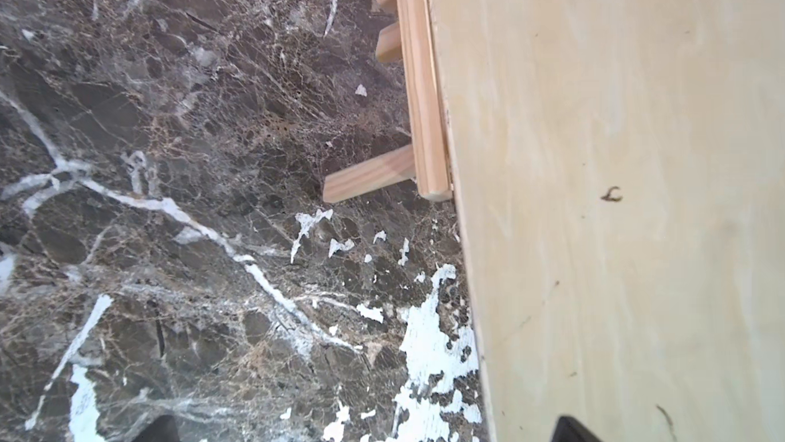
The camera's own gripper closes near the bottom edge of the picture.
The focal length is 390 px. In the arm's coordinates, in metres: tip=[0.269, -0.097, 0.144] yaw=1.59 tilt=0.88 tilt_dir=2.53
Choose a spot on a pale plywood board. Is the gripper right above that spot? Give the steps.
Pale plywood board: pixel (675, 42)
Going straight down, the gripper lands at: (213, 365)
Gap right in the image ≈ 0.107 m
Gap up in the image ≈ 0.118 m
Image right, in the arm's axes = (cos(yaw), sin(yaw)) = (cos(1.59), sin(1.59)) = (-0.019, 1.000)
Image up, in the arm's axes = (-sin(yaw), cos(yaw)) = (-1.000, -0.019)
Move = gap right * image right + gap up * image up = 0.107 * (-0.019, 1.000) + 0.118 * (-1.000, -0.019) = (-0.120, 0.105) m
Goal = tip + move = (0.269, -0.097) + (-0.120, 0.105) = (0.149, 0.008) m
Length of the move = sqrt((-0.120)^2 + 0.105^2) = 0.159 m
Lined up (within 0.02 m)? 0.159 >= 0.02, so no
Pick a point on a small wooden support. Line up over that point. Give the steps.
Small wooden support: pixel (370, 181)
Going straight down, the gripper lands at: (213, 365)
Gap right in the image ≈ 0.074 m
Gap up in the image ≈ 0.098 m
Image right, in the arm's axes = (cos(yaw), sin(yaw)) = (cos(1.59), sin(1.59)) = (-0.019, 1.000)
Image up, in the arm's axes = (-sin(yaw), cos(yaw)) = (-1.000, -0.019)
Move = gap right * image right + gap up * image up = 0.074 * (-0.019, 1.000) + 0.098 * (-1.000, -0.019) = (-0.099, 0.072) m
Goal = tip + move = (0.269, -0.097) + (-0.099, 0.072) = (0.170, -0.025) m
Length of the move = sqrt((-0.099)^2 + 0.072^2) = 0.122 m
Lined up before moving (within 0.02 m)? 0.122 >= 0.02, so no
